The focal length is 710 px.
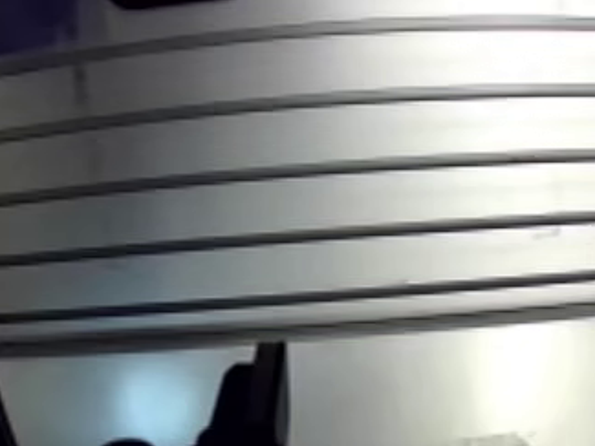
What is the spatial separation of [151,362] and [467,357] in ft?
0.832

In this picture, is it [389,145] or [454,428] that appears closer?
[389,145]

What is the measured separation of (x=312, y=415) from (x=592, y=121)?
0.324 m

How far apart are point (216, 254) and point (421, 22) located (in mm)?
227

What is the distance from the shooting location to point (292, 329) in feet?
1.787

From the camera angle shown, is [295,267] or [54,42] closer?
[54,42]

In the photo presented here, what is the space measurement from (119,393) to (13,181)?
19.3 centimetres

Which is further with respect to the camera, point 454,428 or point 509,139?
point 454,428

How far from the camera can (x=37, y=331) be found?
550mm

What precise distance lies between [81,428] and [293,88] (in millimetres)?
336

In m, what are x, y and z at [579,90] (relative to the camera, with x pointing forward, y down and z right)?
(0.486, -0.101, 0.207)

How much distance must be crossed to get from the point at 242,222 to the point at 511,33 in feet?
0.780

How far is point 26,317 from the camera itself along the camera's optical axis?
54.8cm

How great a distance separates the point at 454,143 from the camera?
49.6 cm

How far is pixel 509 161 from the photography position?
503mm

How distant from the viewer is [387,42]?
47.3cm

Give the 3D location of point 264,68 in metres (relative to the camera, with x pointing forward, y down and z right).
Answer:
(0.480, -0.107, -0.023)

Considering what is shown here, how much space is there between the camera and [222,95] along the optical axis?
48.7cm

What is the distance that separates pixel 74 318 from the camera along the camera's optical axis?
547 millimetres

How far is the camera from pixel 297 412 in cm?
56.3

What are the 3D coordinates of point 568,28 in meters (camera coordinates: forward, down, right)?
(0.467, -0.144, 0.193)
